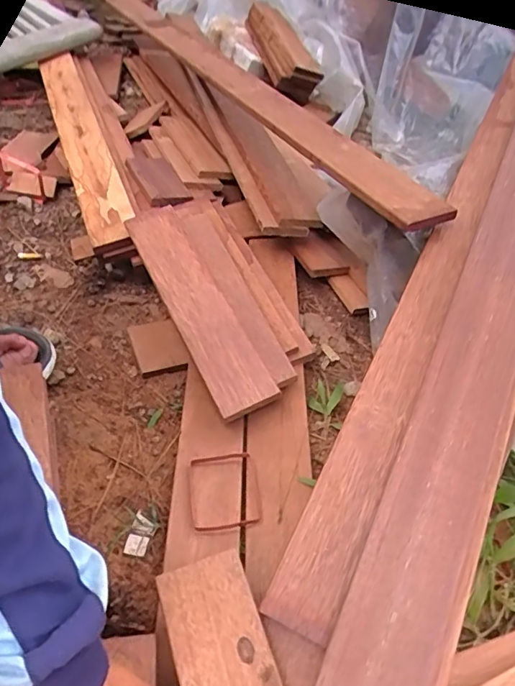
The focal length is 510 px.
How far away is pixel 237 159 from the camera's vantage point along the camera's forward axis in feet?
2.615

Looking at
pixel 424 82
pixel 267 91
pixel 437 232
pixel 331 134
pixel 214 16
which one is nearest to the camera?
pixel 437 232

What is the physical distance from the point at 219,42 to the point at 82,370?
0.867 meters

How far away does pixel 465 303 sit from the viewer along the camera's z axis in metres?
0.475

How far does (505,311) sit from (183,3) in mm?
1285

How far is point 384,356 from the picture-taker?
1.550 ft

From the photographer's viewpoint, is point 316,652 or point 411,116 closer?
point 316,652

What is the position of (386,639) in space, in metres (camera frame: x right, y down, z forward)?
(0.084, 0.192, 0.333)

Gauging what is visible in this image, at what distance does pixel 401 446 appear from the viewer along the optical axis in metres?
0.401

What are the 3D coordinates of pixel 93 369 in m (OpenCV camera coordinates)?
(-0.192, 0.032, 0.604)

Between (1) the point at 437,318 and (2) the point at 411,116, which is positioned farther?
(2) the point at 411,116

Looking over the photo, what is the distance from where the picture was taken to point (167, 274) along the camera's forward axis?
614 mm

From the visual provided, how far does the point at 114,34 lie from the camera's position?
1.276 m

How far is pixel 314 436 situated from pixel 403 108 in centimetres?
80.2

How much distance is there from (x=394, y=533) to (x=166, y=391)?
31.6 centimetres

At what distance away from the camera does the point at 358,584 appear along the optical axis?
353 millimetres

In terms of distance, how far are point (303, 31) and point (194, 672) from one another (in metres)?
1.158

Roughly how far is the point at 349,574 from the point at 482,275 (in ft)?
0.972

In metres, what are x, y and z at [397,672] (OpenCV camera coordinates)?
(0.088, 0.207, 0.322)

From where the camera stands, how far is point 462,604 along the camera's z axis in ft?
1.151

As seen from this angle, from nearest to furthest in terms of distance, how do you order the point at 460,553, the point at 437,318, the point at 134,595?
the point at 460,553 → the point at 134,595 → the point at 437,318

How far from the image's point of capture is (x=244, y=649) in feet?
1.185

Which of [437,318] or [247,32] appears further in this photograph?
[247,32]
